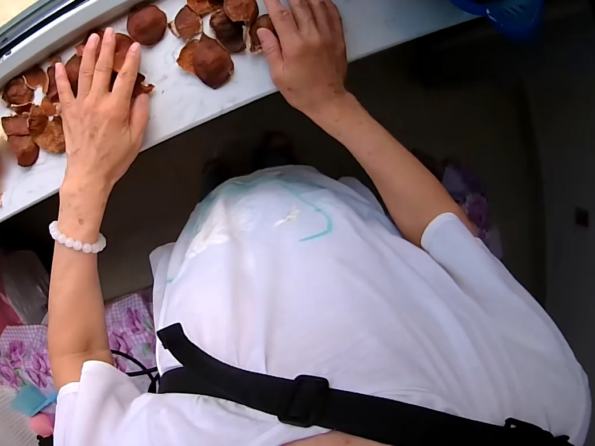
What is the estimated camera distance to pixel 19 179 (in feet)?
1.094

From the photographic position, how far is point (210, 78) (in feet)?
1.119

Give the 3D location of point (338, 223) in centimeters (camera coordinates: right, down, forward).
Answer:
(3.9, 0.1, 33.4)

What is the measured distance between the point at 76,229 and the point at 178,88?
0.185m

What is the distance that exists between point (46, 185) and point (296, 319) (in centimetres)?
33.9

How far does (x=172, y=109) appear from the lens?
1.136 ft

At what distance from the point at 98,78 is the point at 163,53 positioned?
0.084 metres

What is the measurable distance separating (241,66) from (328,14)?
112mm

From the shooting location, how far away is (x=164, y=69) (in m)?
0.336

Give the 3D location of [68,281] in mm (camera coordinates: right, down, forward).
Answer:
(-224, 66, 295)

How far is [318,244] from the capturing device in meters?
0.303

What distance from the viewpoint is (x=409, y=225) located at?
390mm

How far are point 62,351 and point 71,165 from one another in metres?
0.200

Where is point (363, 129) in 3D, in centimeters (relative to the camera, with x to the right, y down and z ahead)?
(7.2, -9.5, 35.9)

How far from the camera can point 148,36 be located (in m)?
0.305

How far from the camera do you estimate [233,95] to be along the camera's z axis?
356 mm

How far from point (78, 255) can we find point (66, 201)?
5.7 centimetres

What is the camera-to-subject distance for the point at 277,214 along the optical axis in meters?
0.383
